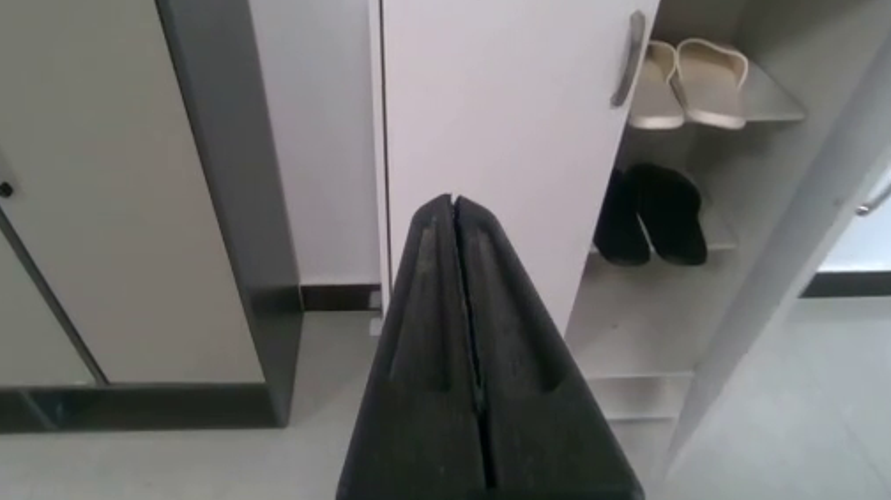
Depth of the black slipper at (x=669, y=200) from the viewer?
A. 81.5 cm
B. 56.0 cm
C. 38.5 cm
A. 81.5 cm
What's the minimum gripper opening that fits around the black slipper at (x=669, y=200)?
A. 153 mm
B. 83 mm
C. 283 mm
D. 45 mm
B. 83 mm
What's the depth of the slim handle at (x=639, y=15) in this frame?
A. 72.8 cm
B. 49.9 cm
B. 49.9 cm
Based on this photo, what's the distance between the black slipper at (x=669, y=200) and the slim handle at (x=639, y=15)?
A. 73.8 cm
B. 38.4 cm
B. 38.4 cm
